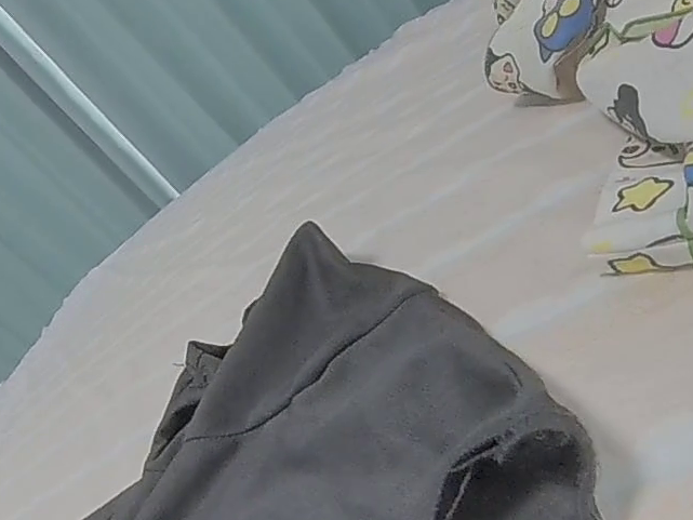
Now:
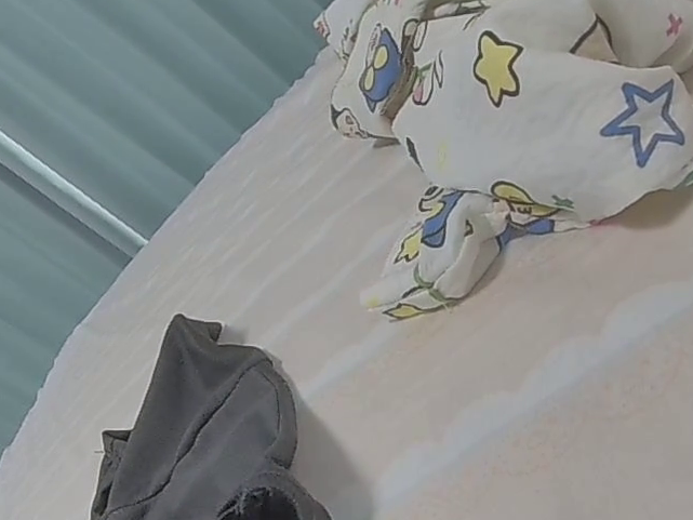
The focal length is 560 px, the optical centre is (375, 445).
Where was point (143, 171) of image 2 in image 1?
[187, 122]
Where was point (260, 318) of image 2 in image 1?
[388, 256]
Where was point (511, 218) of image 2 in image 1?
out of view
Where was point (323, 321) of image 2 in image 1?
[491, 268]
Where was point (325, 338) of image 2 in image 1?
[505, 284]
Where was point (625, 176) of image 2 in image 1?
out of view
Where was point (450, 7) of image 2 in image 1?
out of view
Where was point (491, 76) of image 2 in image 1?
out of view
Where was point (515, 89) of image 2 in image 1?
out of view
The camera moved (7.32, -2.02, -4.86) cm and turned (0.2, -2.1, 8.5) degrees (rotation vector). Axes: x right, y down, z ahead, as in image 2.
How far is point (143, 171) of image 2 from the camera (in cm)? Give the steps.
In image 1: (187, 122)
Lens distortion: too large to triangulate
Depth by eye ~ 142.4 cm
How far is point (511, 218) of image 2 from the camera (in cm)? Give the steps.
In image 1: out of view, so can't triangulate
Depth by eye ~ 19.0 cm
